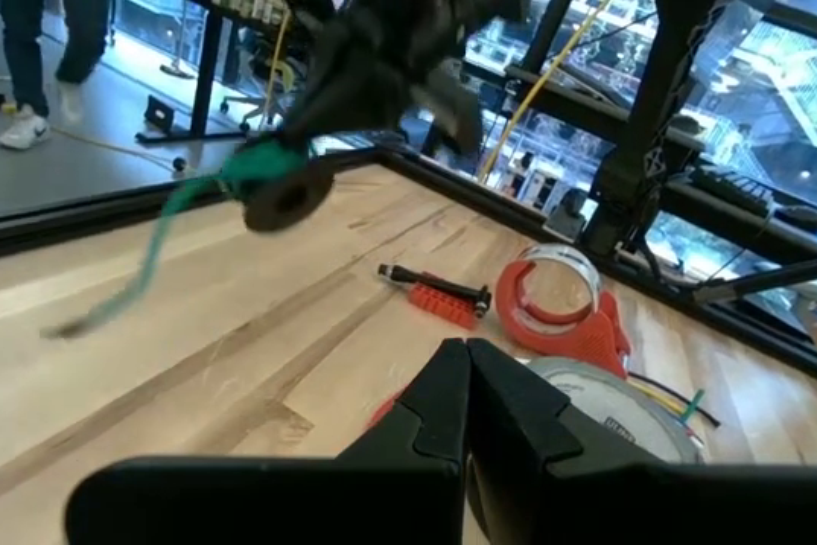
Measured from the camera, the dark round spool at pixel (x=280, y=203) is 31.8 cm away.
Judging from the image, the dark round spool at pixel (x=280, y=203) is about 6.3 cm long.
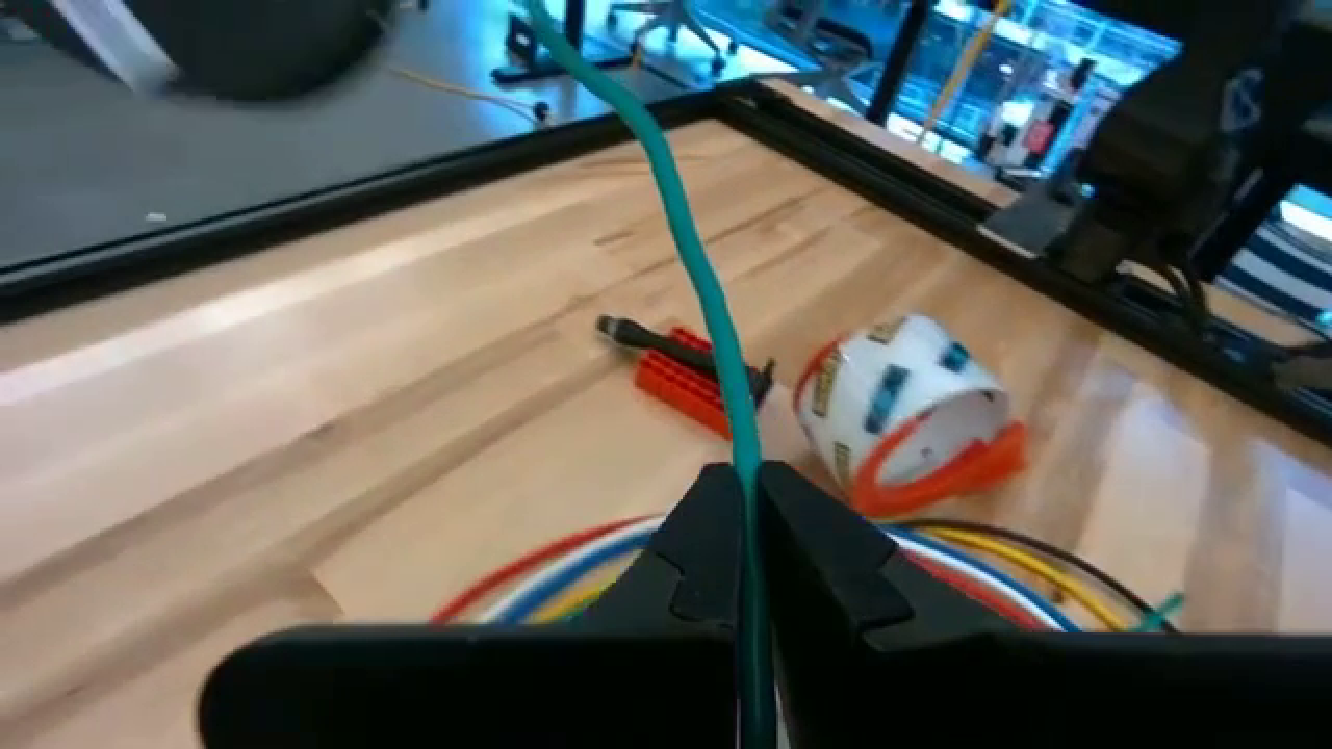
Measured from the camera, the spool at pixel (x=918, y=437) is 29.4 cm away.
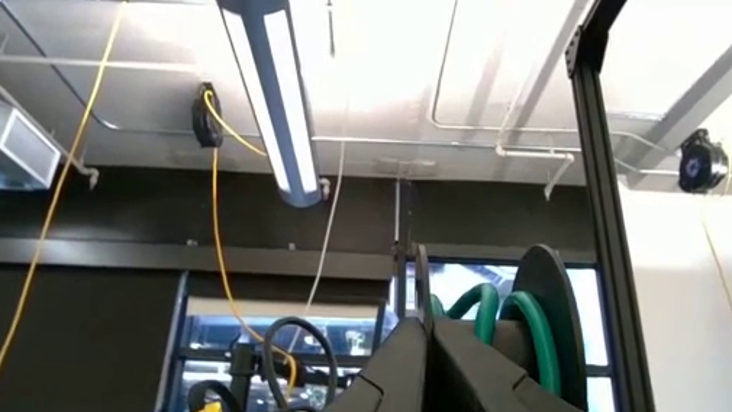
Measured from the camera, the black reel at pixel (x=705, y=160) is 255.6 cm away.
